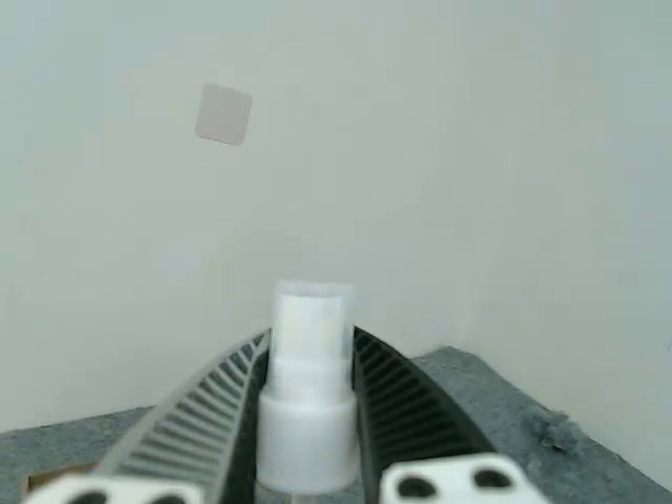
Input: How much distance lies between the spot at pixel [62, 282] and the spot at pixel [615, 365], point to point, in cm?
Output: 71.8
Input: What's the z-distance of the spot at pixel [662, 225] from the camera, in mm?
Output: 620
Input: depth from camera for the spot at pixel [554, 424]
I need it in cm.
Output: 66.9
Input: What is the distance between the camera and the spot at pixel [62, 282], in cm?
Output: 49.7
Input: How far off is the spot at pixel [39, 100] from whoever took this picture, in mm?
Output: 427
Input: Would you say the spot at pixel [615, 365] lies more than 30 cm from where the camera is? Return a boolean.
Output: true
